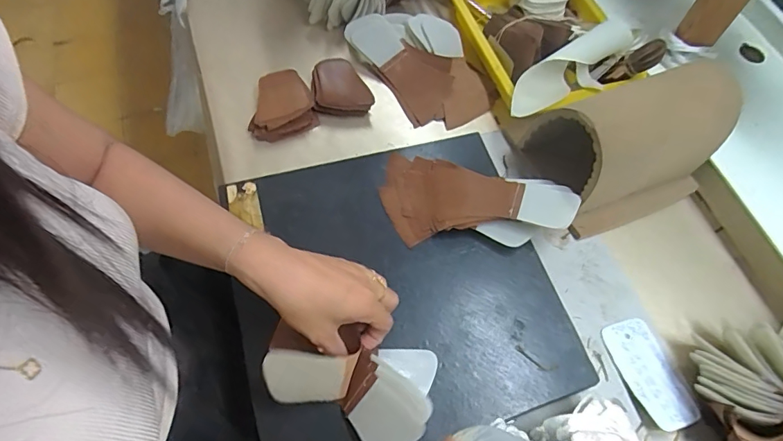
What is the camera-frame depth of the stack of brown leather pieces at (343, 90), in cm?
57.3
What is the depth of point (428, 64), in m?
0.568
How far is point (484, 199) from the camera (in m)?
0.454
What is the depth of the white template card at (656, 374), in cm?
44.2
